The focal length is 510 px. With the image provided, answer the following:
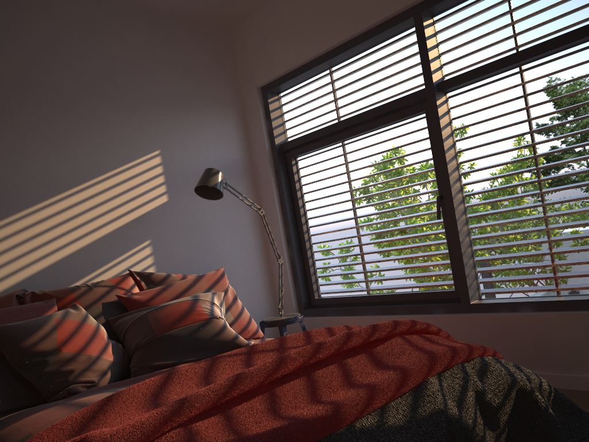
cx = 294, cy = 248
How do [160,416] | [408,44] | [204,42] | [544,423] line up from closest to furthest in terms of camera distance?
[160,416]
[544,423]
[408,44]
[204,42]

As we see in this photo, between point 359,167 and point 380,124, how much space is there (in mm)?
369

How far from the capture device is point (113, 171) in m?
3.47

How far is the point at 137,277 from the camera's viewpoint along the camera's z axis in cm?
328

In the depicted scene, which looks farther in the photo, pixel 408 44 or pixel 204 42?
pixel 204 42

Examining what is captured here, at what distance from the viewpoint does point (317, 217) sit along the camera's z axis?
13.6 ft

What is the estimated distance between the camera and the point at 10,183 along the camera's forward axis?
119 inches

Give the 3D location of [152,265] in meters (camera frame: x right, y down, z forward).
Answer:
(-1.00, 0.12, 3.59)

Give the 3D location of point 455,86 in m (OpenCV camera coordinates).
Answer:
(0.98, -0.99, 3.11)

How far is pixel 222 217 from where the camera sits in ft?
13.3

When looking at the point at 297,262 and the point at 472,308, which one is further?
the point at 297,262

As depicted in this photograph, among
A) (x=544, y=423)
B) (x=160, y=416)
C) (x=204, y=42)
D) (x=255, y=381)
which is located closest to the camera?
(x=160, y=416)

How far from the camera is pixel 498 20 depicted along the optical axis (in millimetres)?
2935

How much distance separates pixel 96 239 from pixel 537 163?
2742 mm

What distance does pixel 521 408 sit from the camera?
200 centimetres

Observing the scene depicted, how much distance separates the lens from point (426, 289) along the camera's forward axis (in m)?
3.50

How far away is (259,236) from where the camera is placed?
4.29 m

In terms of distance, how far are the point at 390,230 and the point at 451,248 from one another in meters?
0.51

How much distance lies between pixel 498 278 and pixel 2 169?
10.00 feet

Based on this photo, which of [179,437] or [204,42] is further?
[204,42]

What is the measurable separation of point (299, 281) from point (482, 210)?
163 cm

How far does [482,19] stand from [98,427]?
293 cm

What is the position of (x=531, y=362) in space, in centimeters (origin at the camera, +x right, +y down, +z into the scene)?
(134, 64, 288)
